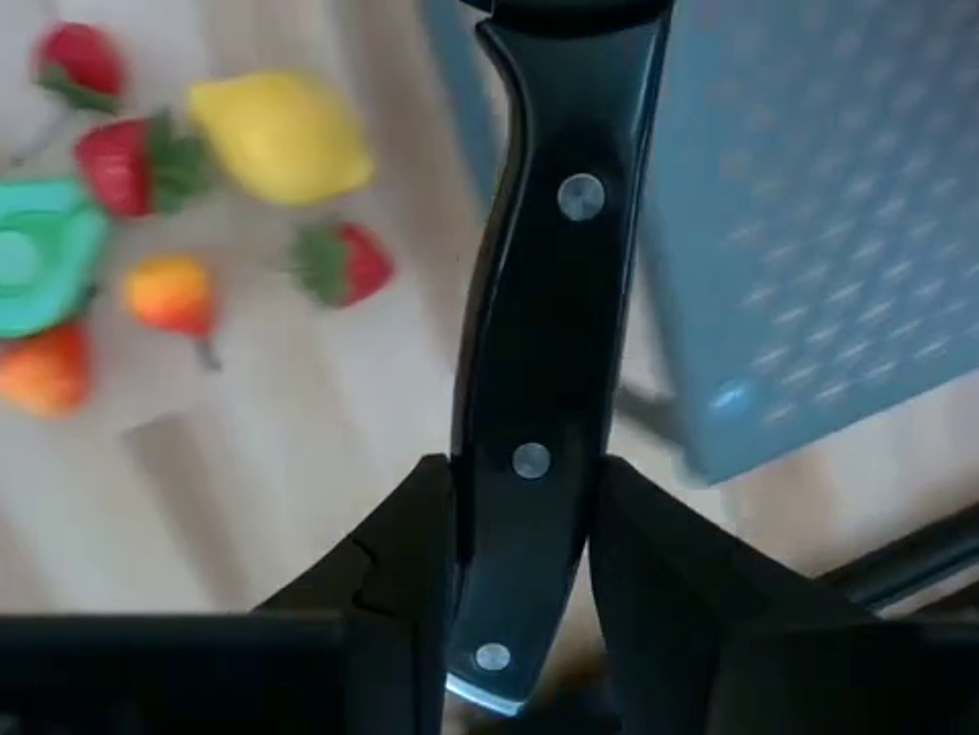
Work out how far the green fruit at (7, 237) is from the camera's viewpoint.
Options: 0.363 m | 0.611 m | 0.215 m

0.215 m

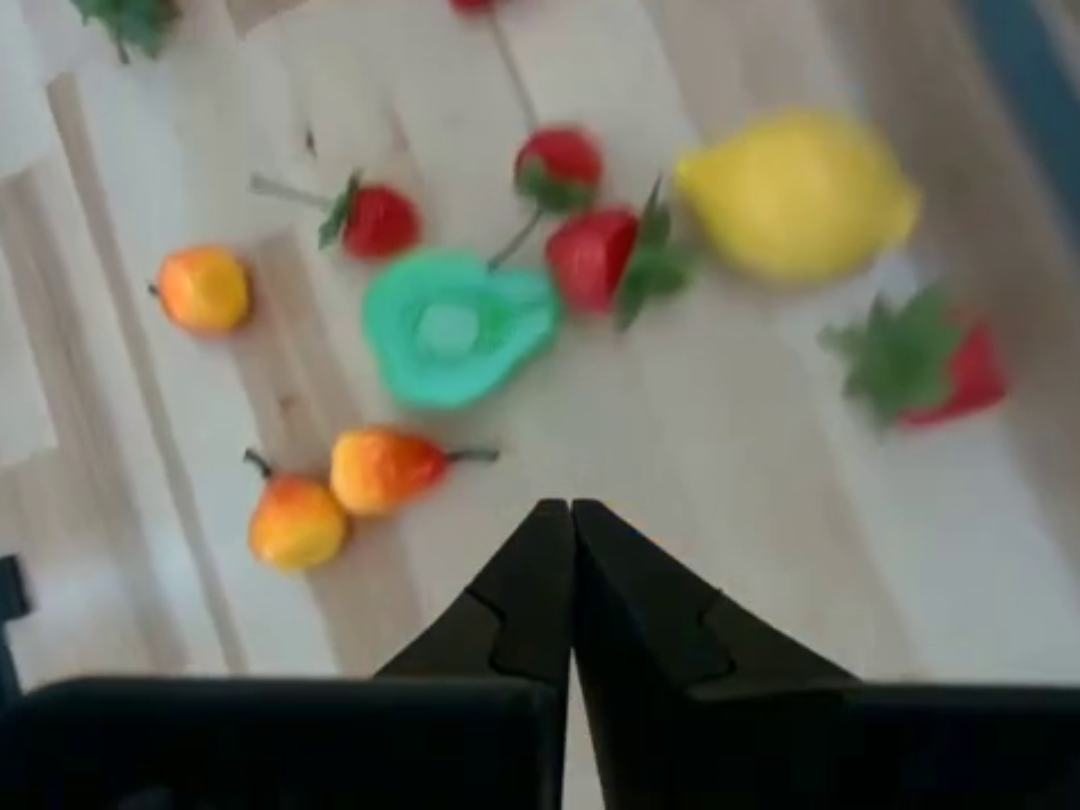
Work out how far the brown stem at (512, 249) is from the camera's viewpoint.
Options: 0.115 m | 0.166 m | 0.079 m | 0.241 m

0.241 m

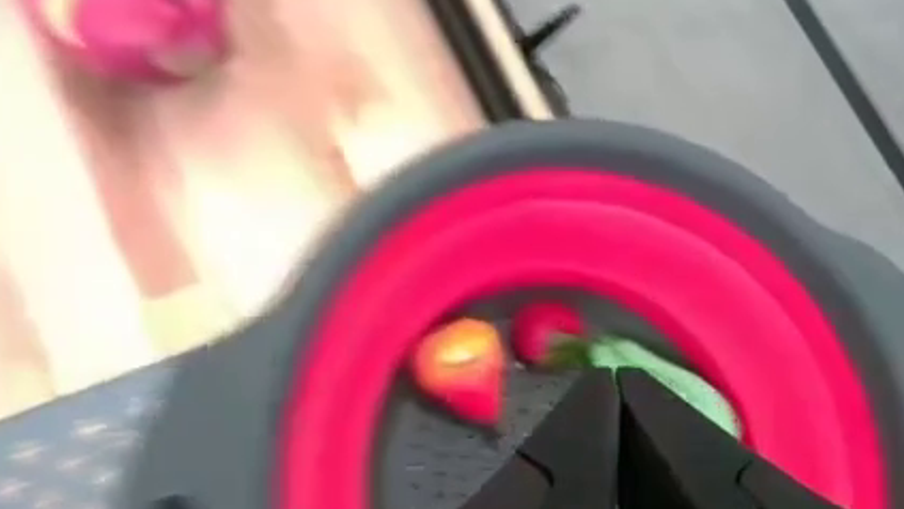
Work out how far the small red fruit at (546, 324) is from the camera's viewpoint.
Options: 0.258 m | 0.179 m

0.258 m

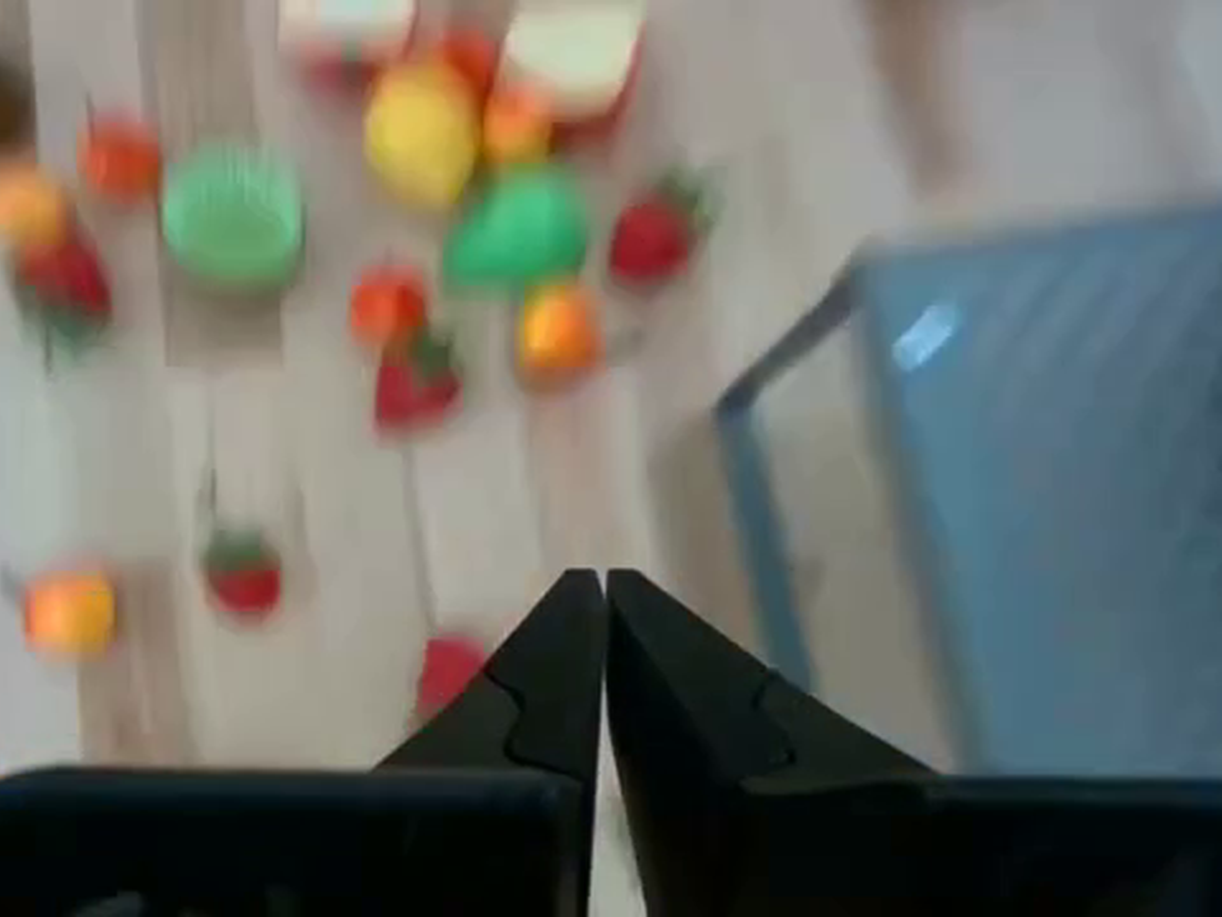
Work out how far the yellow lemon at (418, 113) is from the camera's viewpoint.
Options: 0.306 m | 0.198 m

0.306 m

